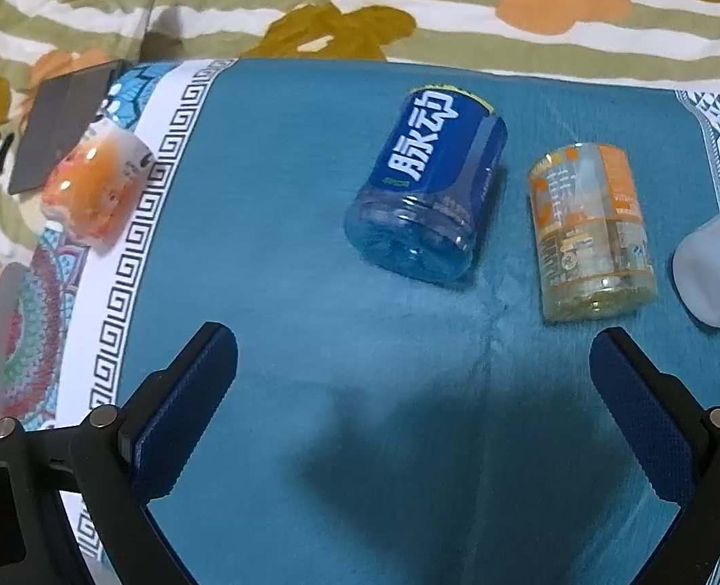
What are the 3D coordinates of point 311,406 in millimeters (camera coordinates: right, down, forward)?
(-27, 63, 223)

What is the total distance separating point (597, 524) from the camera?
0.179 m

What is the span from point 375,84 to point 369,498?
0.265m

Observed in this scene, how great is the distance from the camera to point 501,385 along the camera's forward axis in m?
0.209

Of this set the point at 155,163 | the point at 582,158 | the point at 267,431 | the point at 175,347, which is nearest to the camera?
the point at 582,158

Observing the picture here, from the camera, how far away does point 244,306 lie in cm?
24.4

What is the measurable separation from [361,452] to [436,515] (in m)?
0.053

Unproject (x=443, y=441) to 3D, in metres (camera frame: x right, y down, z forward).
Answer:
(0.041, 0.079, 0.207)

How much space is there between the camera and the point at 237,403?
0.230 m

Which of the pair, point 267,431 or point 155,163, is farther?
point 155,163

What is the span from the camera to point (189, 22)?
0.590 m

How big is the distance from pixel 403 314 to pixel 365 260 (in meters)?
0.039

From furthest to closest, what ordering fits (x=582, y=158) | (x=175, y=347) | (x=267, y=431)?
(x=175, y=347) > (x=267, y=431) > (x=582, y=158)

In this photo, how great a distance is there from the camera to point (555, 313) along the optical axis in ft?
0.631

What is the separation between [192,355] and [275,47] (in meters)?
0.582

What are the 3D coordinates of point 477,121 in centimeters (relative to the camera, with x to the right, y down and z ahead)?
(5.6, -8.2, 18.5)

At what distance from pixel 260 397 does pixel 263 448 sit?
30 mm

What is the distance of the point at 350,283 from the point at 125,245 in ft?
0.555

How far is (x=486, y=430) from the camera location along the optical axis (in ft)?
0.672

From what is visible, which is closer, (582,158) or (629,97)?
(582,158)

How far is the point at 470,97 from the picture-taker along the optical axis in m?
0.184

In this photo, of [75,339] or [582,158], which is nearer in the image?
[582,158]

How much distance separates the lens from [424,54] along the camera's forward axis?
49.1cm
